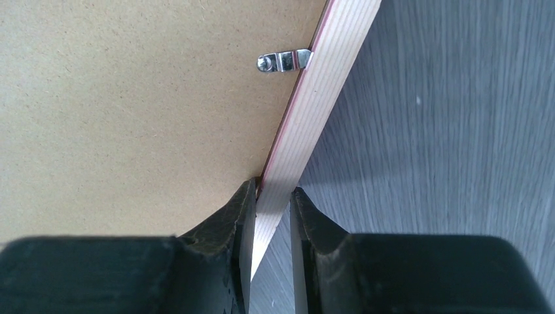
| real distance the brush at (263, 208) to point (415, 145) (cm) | Not found |
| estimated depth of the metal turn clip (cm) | 12.1 |
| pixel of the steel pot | Can't see any steel pot |
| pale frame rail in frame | Yes |
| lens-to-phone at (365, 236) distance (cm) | No phone in view |
